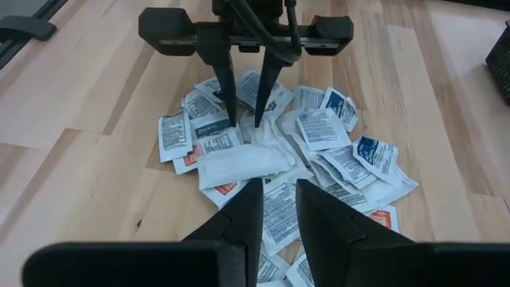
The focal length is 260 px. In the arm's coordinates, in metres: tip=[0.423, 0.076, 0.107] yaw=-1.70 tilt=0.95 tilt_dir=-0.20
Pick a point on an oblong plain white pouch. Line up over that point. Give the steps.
Oblong plain white pouch: at (242, 166)
Going straight down, the gripper lands at: (254, 247)
Error right in the picture: about -0.012 m
Error up in the picture: about 0.068 m
Picture right, in the arm's axes = (cos(yaw), sin(yaw)) = (cos(-1.70), sin(-1.70)) = (-0.129, -0.992)
Picture up, in the arm's axes = (-sin(yaw), cos(yaw)) = (0.992, -0.129)
Move = error right * picture right + error up * picture up = -0.012 * (-0.129, -0.992) + 0.068 * (0.992, -0.129) = (0.069, 0.003) m
Goal = tip + move = (0.423, 0.076) + (0.069, 0.003) = (0.492, 0.079) m
Distance to move = sqrt(0.069^2 + 0.003^2) = 0.069 m
Already lined up (within 0.02 m)? 0.069 >= 0.02, so no
